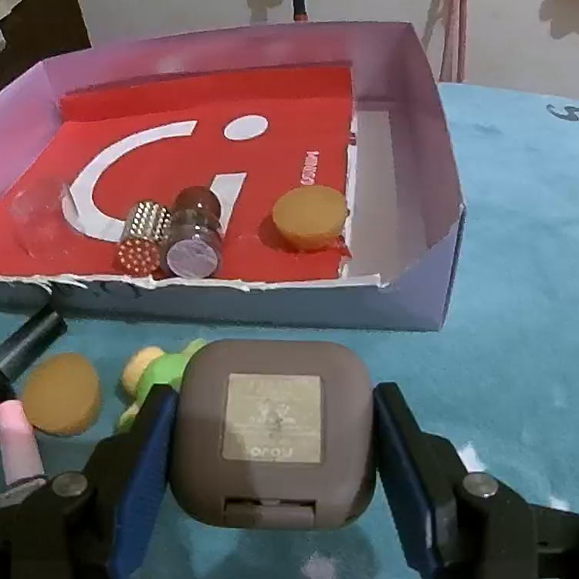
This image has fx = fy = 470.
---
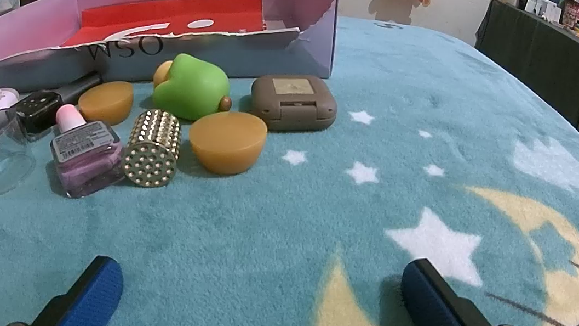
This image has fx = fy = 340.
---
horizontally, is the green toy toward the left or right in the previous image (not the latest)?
Left.
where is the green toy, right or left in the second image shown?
Left.
